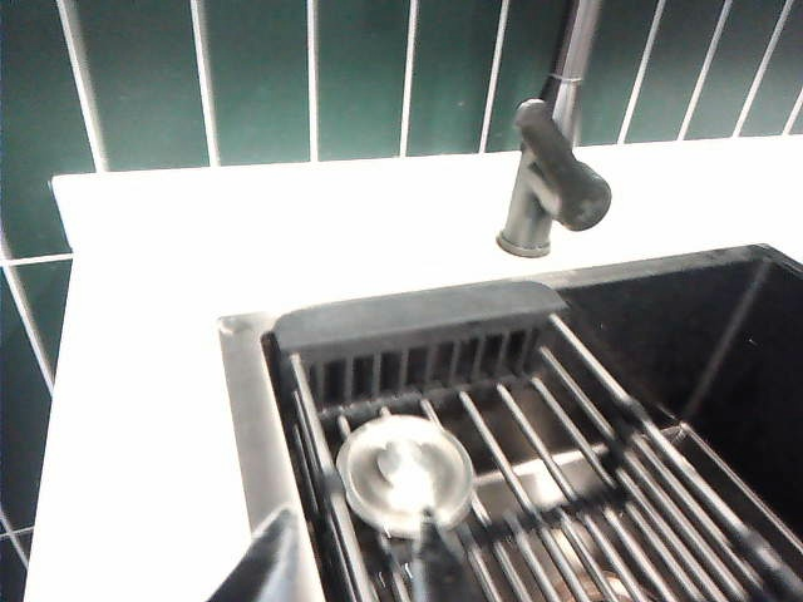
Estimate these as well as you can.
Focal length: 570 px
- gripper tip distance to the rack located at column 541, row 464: 328 mm
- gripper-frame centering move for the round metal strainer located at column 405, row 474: right 4 mm, down 182 mm
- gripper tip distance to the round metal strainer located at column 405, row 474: 262 mm
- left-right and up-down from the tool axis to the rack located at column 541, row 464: right 97 mm, down 213 mm
